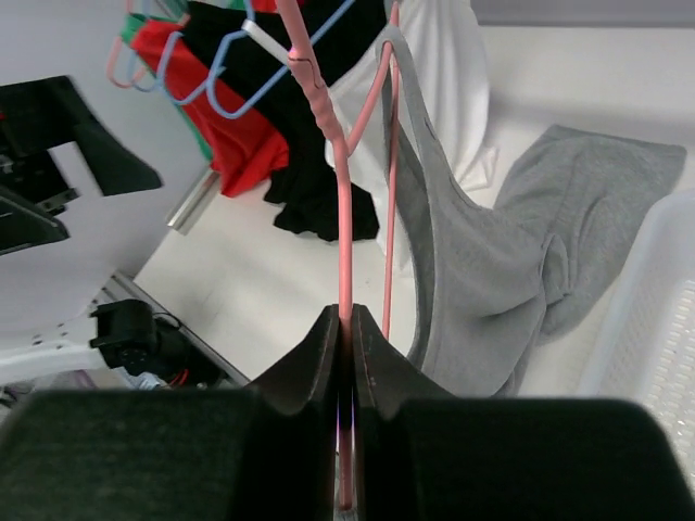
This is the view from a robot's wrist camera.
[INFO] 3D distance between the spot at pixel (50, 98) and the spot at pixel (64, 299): 59.6cm
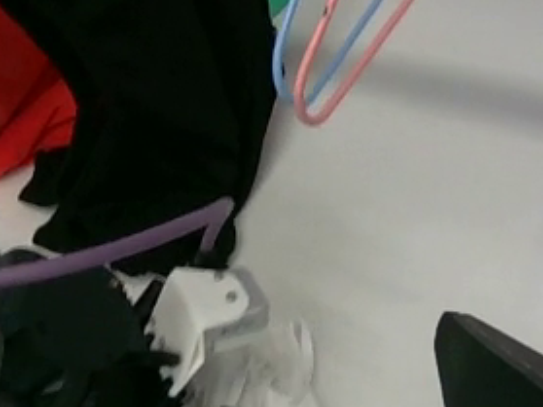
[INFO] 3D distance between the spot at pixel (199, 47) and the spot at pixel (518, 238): 28.6cm
